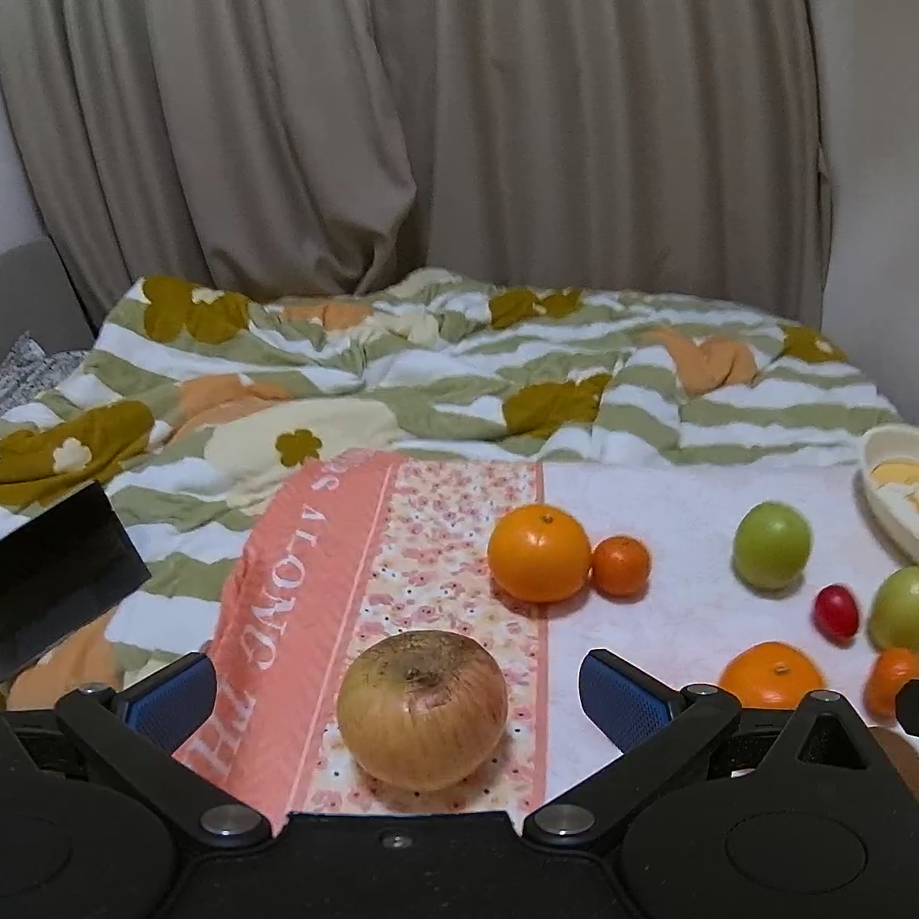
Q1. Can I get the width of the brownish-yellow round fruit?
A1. The brownish-yellow round fruit measures 7.0 centimeters across.

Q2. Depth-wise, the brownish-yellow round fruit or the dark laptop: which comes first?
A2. When the brownish-yellow round fruit and the dark laptop are compared by distance to the camera, the closer is the brownish-yellow round fruit.

